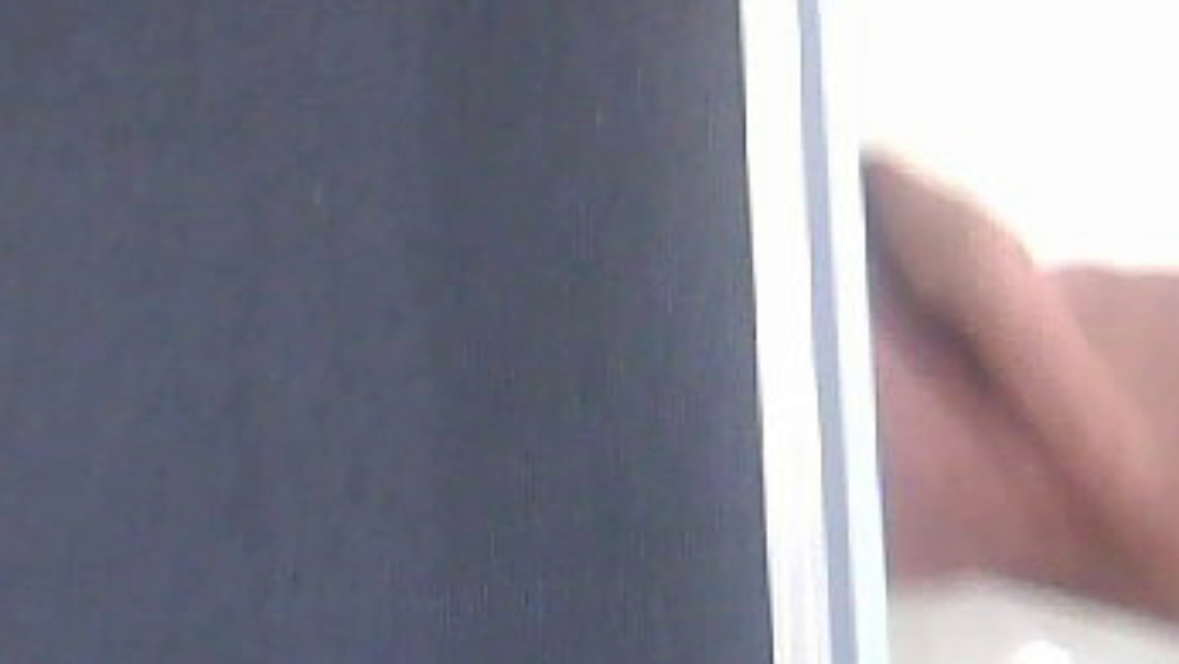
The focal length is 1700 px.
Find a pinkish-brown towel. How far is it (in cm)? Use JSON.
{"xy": [1146, 440], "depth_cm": 42.6}
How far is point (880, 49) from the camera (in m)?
0.46
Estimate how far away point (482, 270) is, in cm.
45.7
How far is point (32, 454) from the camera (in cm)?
46.4
